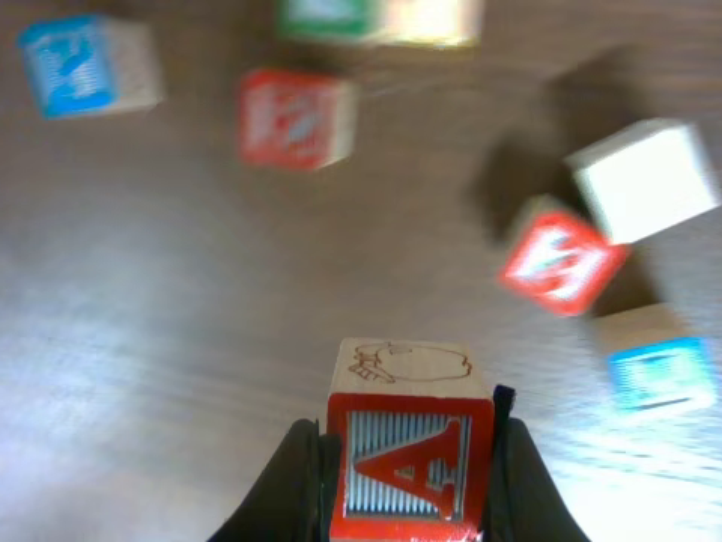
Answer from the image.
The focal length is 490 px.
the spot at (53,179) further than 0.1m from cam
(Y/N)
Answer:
Y
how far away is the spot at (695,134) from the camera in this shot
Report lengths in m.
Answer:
Approx. 0.171m
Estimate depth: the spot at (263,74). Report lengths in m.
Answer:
Approx. 0.174m
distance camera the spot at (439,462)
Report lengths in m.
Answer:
Approx. 0.083m
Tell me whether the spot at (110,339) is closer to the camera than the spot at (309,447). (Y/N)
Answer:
N
